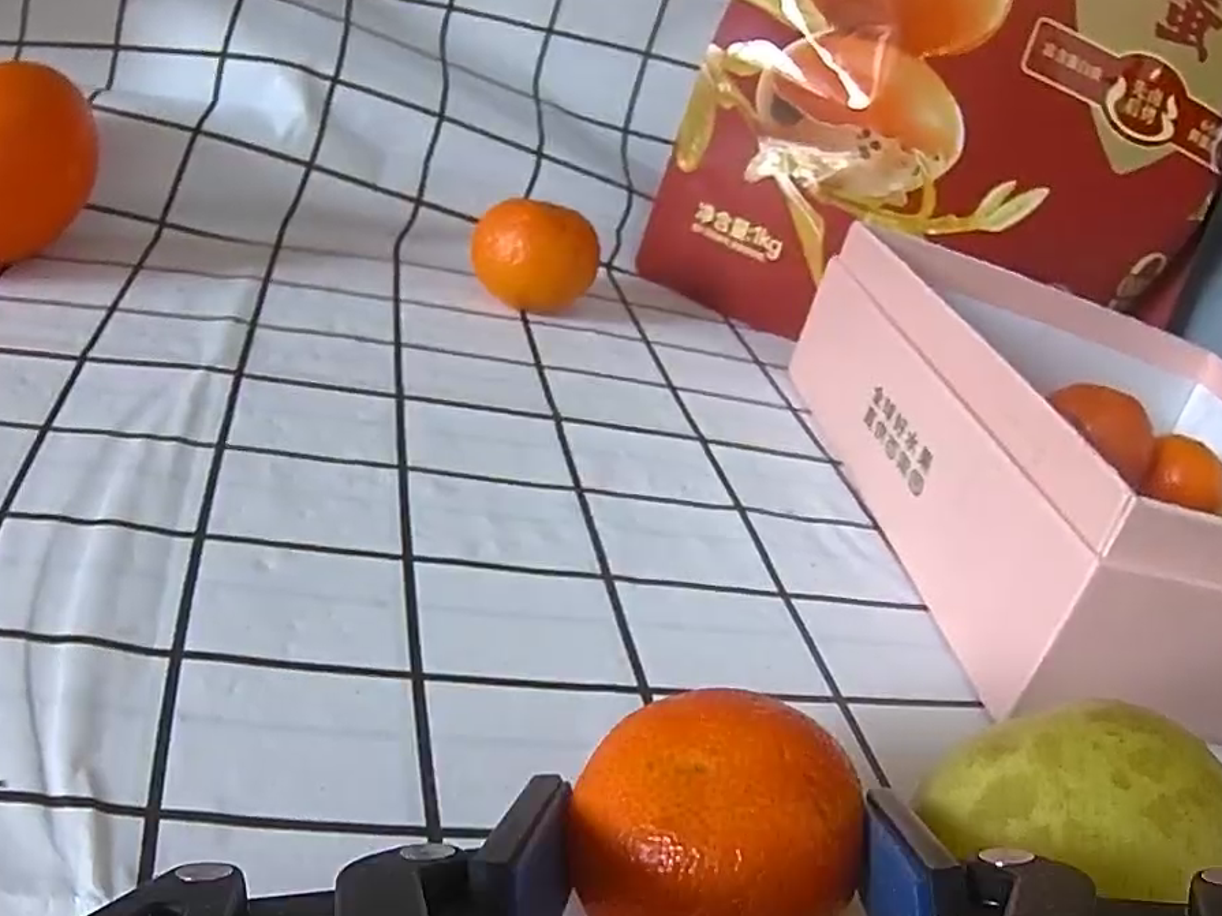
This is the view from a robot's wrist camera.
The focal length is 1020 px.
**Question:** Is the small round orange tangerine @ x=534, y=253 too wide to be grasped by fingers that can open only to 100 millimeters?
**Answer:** no

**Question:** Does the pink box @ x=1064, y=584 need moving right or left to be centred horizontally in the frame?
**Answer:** left

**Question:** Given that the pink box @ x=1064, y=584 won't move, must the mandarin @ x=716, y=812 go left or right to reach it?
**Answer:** right

